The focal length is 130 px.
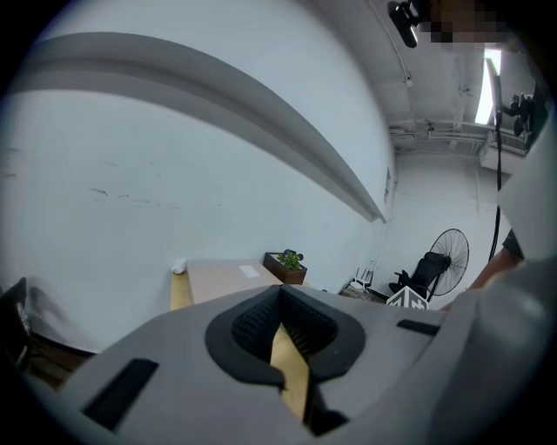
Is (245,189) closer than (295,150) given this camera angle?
Yes

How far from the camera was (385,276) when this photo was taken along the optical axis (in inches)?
73.44

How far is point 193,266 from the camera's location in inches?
16.52

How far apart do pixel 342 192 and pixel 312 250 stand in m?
0.574

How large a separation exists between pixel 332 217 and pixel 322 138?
0.651 metres

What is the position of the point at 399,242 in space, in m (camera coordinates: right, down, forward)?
(2.113, 0.355, 1.839)

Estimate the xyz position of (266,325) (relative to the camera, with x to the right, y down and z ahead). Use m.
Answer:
(-0.010, 0.076, 0.082)

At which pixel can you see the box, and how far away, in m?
(222,281), 0.394 m

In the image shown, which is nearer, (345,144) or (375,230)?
(345,144)

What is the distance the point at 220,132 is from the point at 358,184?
3.449 feet

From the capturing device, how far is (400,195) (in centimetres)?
196.2

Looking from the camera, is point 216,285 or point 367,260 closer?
point 216,285

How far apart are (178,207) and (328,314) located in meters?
0.533

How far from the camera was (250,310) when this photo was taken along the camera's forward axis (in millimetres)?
71

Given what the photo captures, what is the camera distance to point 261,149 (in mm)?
556

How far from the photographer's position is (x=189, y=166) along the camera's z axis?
398 mm

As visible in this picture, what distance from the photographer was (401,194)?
1949 millimetres

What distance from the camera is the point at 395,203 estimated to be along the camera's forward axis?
2.009 metres
